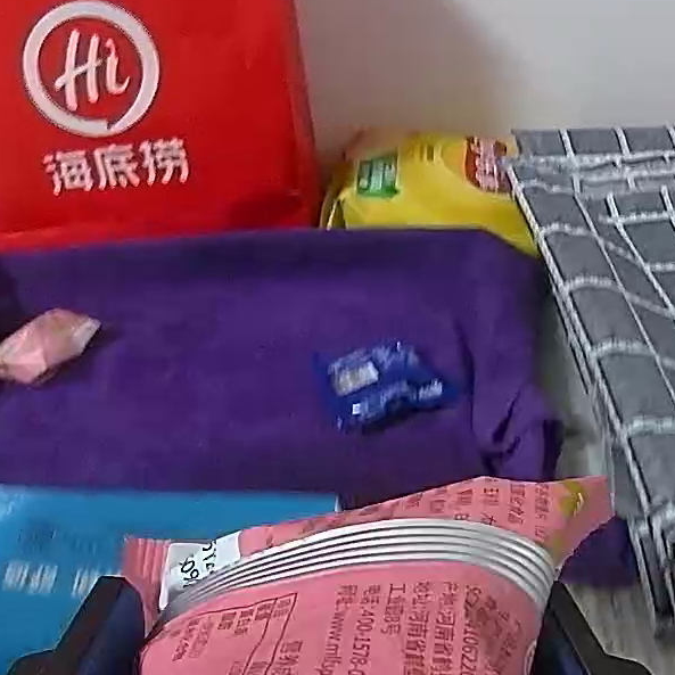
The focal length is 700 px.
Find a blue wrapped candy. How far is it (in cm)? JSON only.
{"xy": [375, 384], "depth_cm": 33.6}
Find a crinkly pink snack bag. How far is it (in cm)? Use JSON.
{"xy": [375, 663], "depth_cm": 7.9}
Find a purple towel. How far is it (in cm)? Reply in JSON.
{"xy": [227, 367], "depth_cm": 38.0}
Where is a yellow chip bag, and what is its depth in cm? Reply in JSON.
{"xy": [420, 184], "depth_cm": 42.4}
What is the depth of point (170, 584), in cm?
10.8
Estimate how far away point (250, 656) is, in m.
0.09
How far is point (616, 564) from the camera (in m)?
0.27
